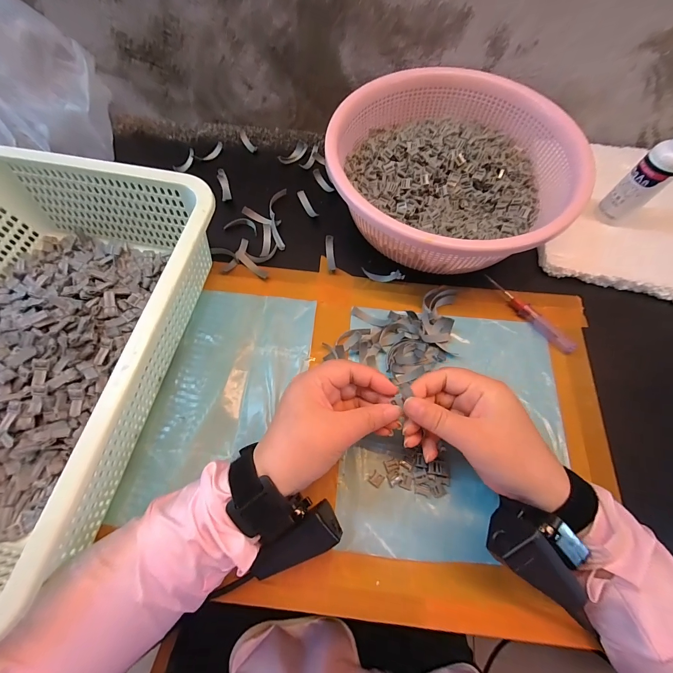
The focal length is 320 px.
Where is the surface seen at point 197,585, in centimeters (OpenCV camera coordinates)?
(-9.7, 17.3, 22.2)

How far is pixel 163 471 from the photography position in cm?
29.8

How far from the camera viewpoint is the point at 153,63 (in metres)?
0.439

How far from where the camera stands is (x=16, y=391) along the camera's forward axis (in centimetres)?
28.2

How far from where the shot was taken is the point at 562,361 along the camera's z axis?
353 millimetres

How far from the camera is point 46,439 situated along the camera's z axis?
27.2 cm

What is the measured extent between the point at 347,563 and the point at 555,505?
17.1cm

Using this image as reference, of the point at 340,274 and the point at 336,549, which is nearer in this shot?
the point at 336,549

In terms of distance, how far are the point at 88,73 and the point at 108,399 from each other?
0.450 m

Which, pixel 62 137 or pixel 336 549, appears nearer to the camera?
pixel 336 549

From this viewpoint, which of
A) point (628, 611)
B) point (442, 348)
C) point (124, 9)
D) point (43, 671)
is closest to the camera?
point (43, 671)

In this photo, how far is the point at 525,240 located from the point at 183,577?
1.240 feet

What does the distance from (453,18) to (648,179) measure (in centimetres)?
28.1

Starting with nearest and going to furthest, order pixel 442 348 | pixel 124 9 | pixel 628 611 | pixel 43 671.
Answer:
pixel 43 671 → pixel 628 611 → pixel 442 348 → pixel 124 9

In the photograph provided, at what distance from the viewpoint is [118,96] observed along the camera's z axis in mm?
488

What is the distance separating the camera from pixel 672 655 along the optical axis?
207 mm

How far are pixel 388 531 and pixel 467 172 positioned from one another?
0.418 m

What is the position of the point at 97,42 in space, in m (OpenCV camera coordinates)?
(-0.318, -0.392, 0.426)

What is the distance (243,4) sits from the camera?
1.225 feet

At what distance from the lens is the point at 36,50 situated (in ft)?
1.252

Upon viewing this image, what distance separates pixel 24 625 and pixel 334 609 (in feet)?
0.684

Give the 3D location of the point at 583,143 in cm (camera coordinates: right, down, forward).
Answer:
(26.2, -20.5, 33.9)
